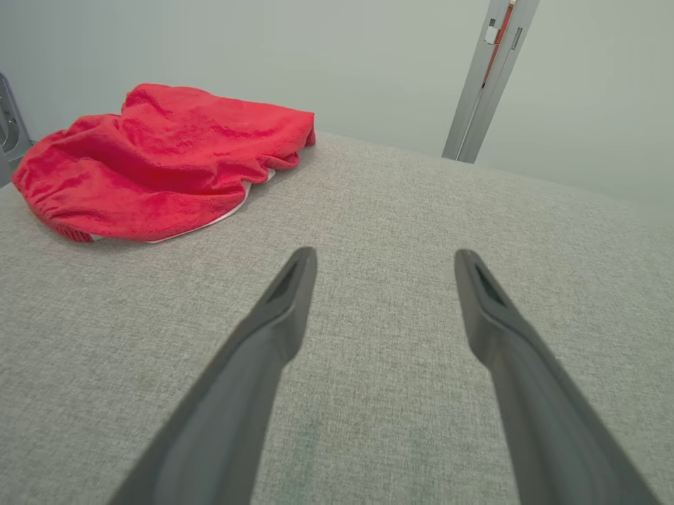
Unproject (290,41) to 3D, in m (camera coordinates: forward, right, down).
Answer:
(0.629, -0.086, -0.390)

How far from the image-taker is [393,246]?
251mm

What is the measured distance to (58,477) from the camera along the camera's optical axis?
14.2cm

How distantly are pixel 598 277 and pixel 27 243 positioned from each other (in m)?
0.402

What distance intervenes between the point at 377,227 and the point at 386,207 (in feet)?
0.104

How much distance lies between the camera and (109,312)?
195 millimetres

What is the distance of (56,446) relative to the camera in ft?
0.491

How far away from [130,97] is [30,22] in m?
0.710

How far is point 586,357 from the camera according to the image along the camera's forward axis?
19.4 cm

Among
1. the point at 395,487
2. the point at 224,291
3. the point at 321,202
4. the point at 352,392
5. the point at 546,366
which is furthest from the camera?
the point at 321,202

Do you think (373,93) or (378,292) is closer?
(378,292)

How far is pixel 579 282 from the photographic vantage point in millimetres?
242

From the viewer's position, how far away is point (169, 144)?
0.262m

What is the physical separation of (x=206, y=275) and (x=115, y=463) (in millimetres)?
102

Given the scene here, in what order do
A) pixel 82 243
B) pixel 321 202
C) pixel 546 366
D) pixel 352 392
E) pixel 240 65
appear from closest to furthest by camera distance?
1. pixel 546 366
2. pixel 352 392
3. pixel 82 243
4. pixel 321 202
5. pixel 240 65

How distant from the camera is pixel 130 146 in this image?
0.228m

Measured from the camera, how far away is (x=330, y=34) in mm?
609

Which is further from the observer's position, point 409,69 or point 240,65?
point 240,65

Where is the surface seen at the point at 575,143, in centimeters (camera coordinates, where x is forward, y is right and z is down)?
(63.4, 47.9, -22.0)

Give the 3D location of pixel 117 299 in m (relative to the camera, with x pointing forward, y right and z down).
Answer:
(0.202, -0.120, 0.026)

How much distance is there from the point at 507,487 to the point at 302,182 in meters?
0.255

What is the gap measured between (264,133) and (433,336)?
21.5cm

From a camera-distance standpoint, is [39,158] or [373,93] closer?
[39,158]
